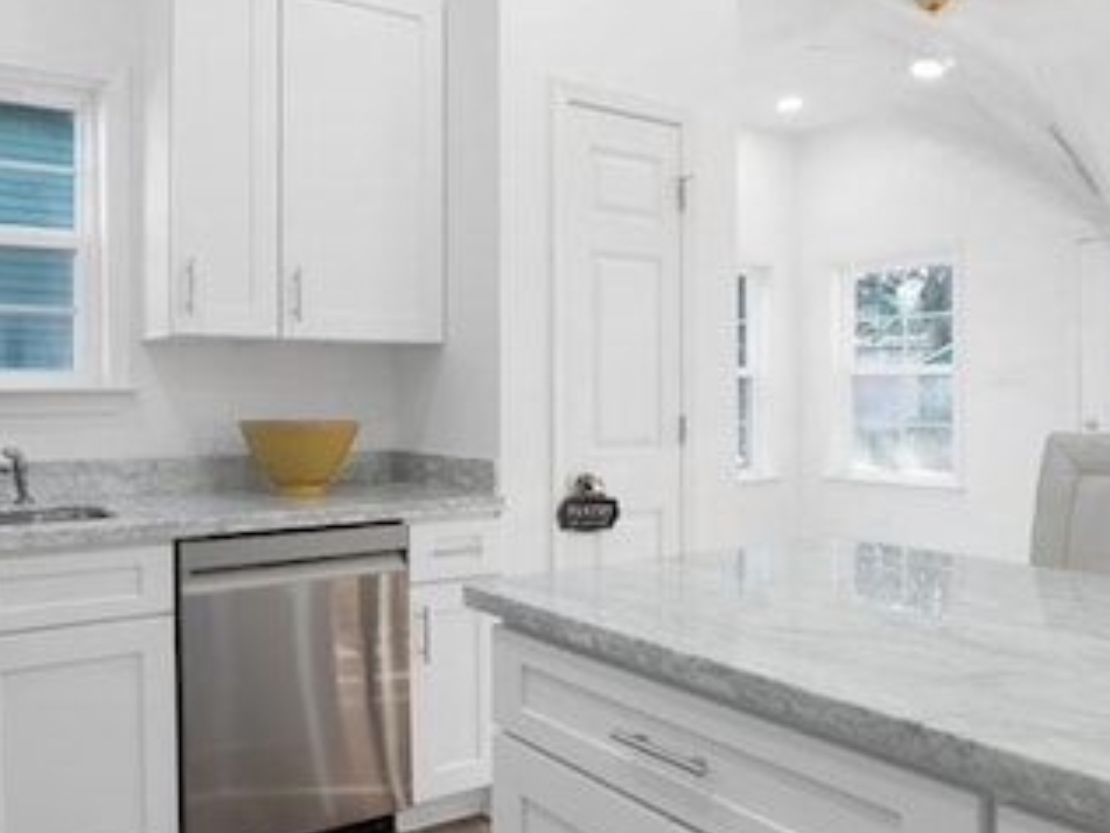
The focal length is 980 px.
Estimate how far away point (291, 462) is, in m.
2.785
